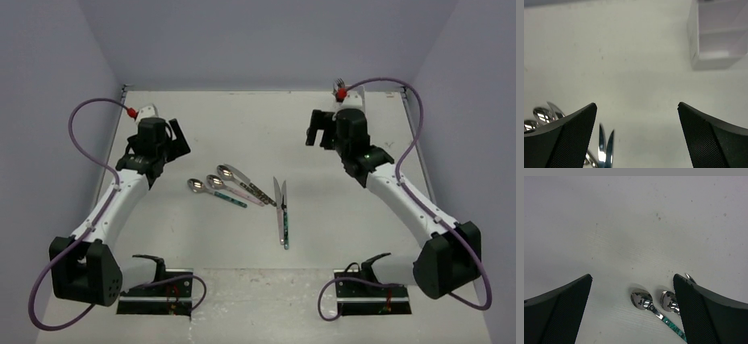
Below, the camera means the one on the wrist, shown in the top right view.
- How far laterally do the gripper fingers have to travel to be aligned with the white container at pixel [717, 34]? Roughly is fine. Answer in a sentence.
- I need to move sideways to line up with the white container at pixel [717, 34], and the move is 16 cm to the right.
- Distance from the jaw tips to the white container at pixel [717, 34] along the approach axis? Roughly is fine. Answer in a sentence.
- Counting only the direction the gripper points, the white container at pixel [717, 34] is ahead of the jaw tips by 17 cm.
